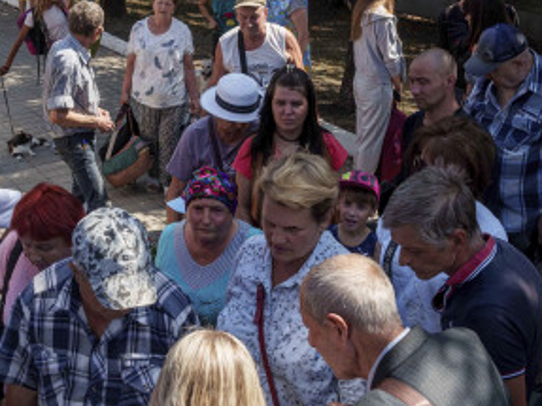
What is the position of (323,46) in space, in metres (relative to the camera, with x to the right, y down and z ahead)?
(0.86, -2.57, 15.60)

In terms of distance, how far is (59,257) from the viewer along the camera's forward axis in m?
3.50

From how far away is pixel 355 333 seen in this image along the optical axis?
8.19 feet

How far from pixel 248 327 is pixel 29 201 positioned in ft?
3.18

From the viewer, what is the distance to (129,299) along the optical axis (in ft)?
9.39

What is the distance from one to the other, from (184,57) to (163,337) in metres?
4.67

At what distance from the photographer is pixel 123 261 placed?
2.87 m

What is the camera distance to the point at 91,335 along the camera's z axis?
299cm

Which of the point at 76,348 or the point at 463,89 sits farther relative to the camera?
the point at 463,89

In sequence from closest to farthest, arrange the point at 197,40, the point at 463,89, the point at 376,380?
the point at 376,380, the point at 463,89, the point at 197,40

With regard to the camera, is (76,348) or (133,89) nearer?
(76,348)

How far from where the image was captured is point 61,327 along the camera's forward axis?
9.77ft

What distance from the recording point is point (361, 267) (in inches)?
102

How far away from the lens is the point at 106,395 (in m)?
2.97

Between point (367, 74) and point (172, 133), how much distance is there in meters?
1.61

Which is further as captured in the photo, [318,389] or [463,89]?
[463,89]

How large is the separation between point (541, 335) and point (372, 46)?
415 cm

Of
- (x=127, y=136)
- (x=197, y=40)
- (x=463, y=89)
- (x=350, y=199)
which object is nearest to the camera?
(x=350, y=199)

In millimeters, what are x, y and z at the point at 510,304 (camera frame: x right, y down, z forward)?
(782, 335, 3065)

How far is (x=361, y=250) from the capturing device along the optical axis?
419 centimetres

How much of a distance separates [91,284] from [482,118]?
9.71ft

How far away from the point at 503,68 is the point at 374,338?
2937 millimetres

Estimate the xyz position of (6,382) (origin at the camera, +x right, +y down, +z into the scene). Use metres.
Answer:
(-0.90, 0.61, 3.09)
